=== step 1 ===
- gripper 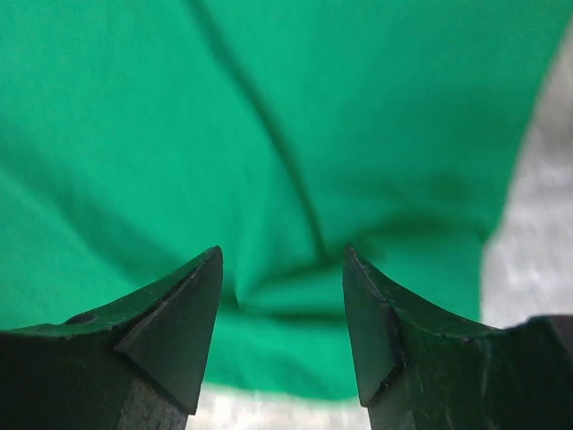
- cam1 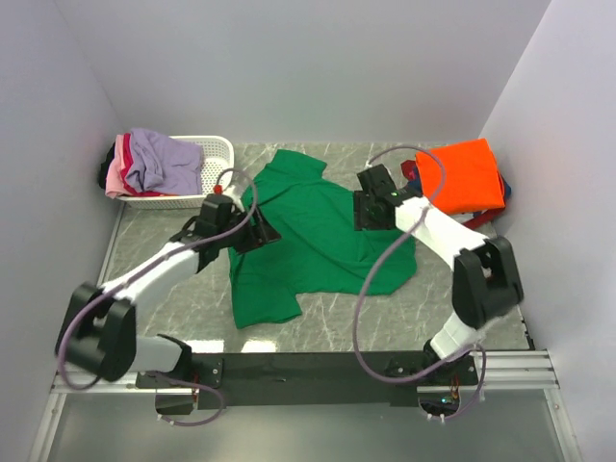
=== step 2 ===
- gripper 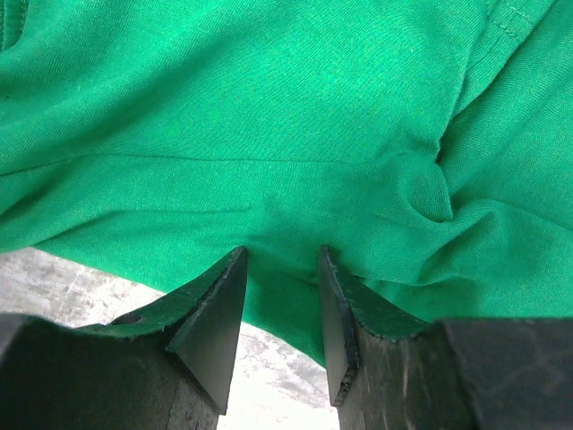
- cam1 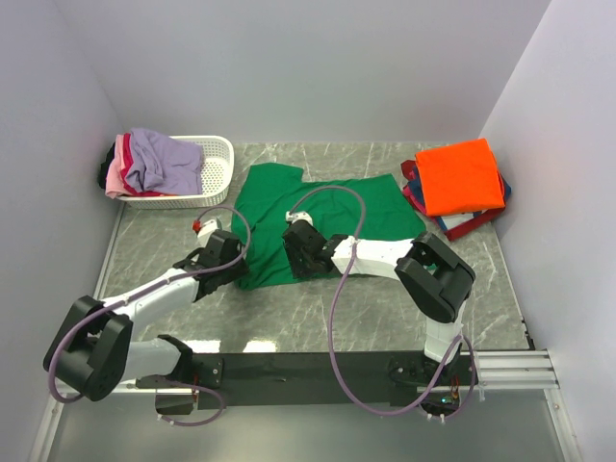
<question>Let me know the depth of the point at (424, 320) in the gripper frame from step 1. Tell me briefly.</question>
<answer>3.0 inches, roughly.</answer>
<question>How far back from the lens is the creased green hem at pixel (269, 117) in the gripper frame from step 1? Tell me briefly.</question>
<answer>Around 8.3 inches.</answer>
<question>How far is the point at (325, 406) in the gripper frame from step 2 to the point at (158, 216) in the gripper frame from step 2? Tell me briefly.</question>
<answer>They're about 4.8 inches apart.</answer>
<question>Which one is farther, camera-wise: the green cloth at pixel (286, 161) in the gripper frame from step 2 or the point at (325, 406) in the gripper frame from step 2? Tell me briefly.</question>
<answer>My answer is the point at (325, 406) in the gripper frame from step 2.</answer>
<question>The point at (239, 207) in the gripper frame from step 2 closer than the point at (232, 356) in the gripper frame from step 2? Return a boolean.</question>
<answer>false</answer>
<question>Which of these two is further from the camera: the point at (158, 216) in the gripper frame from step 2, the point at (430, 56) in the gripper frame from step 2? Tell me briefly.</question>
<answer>Probably the point at (158, 216) in the gripper frame from step 2.</answer>
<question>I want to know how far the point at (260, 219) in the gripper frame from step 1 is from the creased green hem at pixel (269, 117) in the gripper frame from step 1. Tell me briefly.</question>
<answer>Around 2.5 inches, point to point.</answer>
